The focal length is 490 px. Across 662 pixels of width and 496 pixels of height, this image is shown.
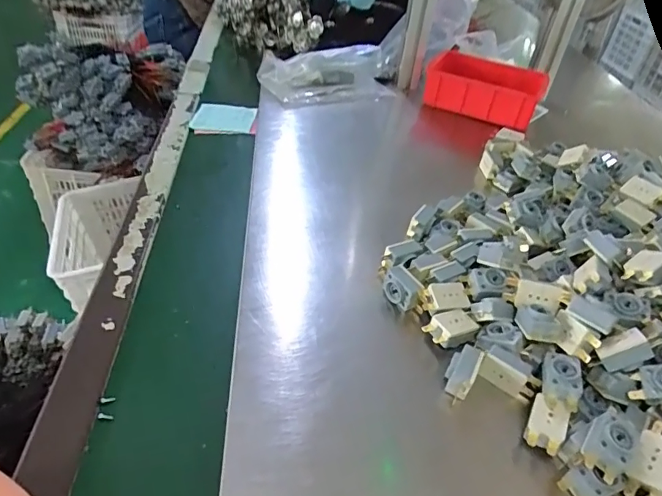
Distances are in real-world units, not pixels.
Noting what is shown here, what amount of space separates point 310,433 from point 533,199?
41.7 cm

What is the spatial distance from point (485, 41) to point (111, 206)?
1.10m

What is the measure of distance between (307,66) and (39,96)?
0.90m

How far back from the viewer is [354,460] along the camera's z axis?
346 mm

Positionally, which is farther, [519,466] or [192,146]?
[192,146]

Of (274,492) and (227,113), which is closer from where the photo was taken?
(274,492)

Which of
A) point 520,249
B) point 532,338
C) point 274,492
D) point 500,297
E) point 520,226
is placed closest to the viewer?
point 274,492

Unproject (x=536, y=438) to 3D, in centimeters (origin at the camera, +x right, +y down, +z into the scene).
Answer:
(15.6, 14.4, 36.3)

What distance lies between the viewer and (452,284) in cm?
46.5

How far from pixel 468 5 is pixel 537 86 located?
9.59 inches

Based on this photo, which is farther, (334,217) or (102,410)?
(334,217)

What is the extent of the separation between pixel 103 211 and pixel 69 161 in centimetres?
16.9

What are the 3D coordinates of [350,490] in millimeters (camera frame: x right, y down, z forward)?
(13, 166, 329)

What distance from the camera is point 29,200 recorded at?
1847 millimetres

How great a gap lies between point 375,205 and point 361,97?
0.645ft

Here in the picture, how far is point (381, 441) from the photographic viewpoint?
0.36 meters

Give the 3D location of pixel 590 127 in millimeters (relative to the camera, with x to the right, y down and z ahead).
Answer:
(866, -403, 1607)

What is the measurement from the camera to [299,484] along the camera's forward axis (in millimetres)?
332

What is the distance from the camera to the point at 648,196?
56.1 centimetres

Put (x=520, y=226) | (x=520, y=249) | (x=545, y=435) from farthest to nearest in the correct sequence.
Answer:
(x=520, y=226), (x=520, y=249), (x=545, y=435)

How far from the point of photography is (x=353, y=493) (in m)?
0.33

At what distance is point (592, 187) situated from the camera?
0.62m

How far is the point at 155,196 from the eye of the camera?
601 mm
